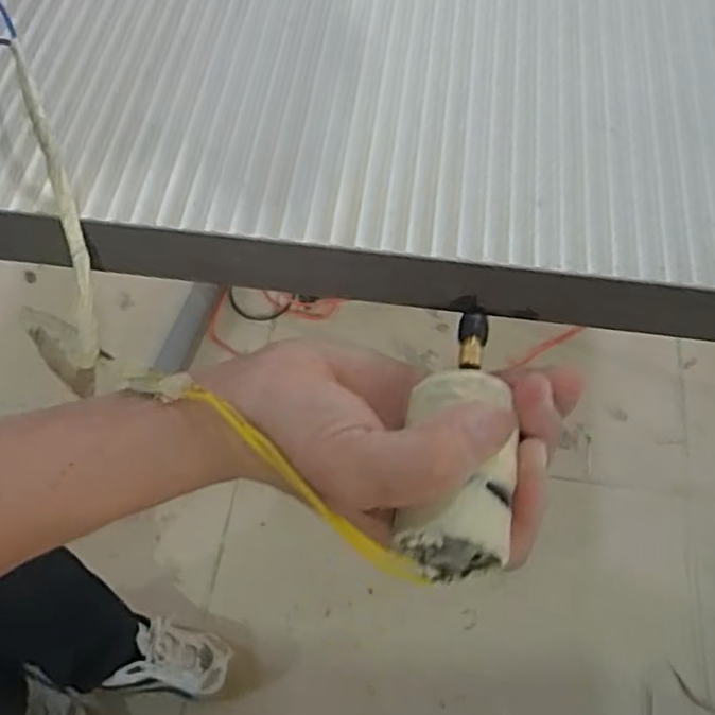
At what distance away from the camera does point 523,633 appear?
1.138 metres

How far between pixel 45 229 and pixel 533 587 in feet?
3.451

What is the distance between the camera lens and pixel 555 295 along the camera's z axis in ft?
1.033

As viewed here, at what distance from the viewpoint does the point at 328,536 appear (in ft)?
4.000

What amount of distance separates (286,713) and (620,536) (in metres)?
0.626

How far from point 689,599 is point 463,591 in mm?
379

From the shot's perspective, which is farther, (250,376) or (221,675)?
(221,675)

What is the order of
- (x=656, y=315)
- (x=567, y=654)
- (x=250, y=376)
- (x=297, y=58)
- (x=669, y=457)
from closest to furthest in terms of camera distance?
(x=250, y=376)
(x=656, y=315)
(x=297, y=58)
(x=567, y=654)
(x=669, y=457)

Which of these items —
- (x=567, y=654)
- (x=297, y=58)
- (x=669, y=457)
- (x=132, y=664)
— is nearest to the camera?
(x=297, y=58)

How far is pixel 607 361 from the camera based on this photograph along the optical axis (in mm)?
1370

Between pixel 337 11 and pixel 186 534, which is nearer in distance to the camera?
pixel 337 11

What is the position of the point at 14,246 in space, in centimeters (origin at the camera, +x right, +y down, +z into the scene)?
(-16.5, -5.3, 34.1)

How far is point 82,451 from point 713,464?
1.230 m

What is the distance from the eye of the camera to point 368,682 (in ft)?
3.639

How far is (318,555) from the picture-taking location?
120.8 cm

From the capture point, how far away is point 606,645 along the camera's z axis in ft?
3.742

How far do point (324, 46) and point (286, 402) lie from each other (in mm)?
214

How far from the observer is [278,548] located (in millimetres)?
1219

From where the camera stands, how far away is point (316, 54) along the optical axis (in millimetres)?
376

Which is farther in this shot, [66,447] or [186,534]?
[186,534]

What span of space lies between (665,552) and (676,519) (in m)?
0.061

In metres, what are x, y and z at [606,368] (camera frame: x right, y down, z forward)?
(0.479, 0.021, 1.365)

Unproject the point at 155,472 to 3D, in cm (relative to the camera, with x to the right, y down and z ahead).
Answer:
(-8.2, 4.7, 28.9)
